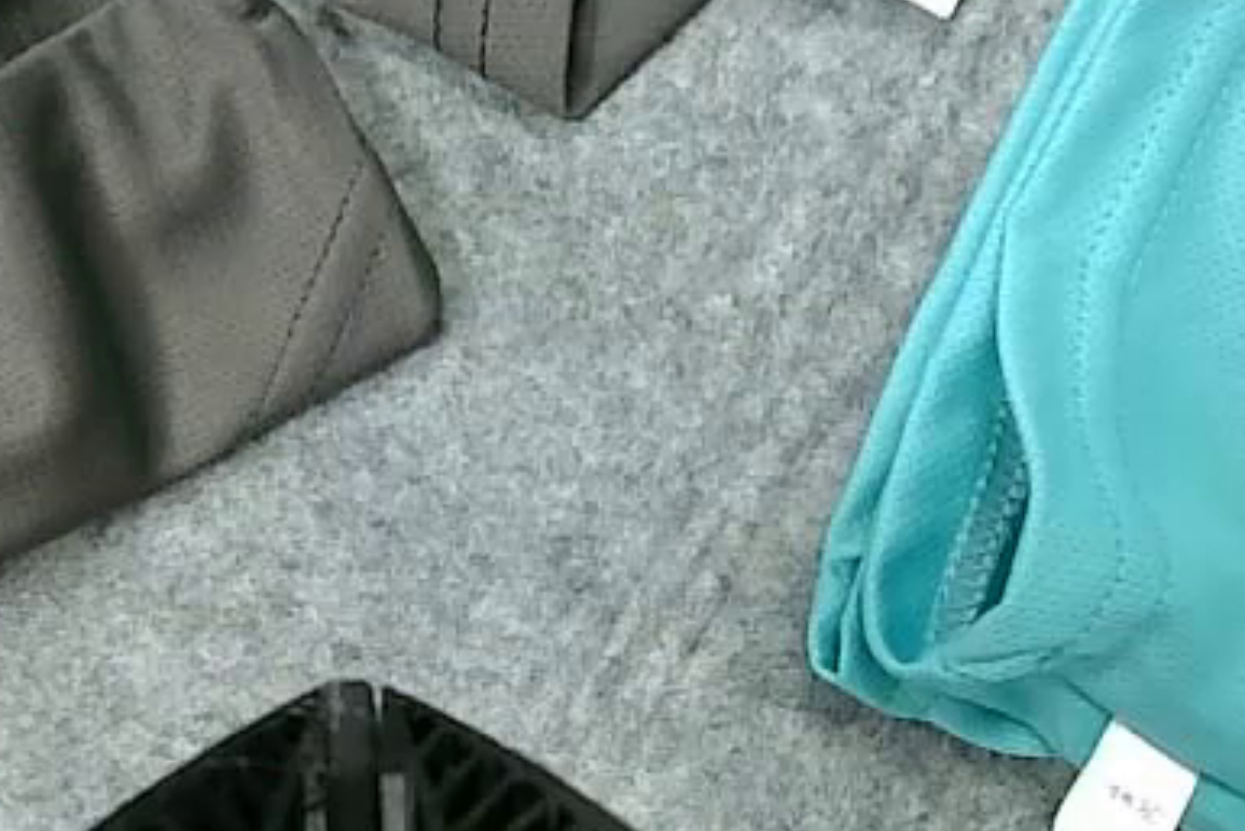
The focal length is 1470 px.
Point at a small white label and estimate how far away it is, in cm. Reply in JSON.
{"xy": [1126, 806], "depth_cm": 18.6}
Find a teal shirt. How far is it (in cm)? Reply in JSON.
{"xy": [1175, 486], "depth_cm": 17.8}
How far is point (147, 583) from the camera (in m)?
0.206
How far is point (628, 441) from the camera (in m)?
0.199
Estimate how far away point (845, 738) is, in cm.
20.2
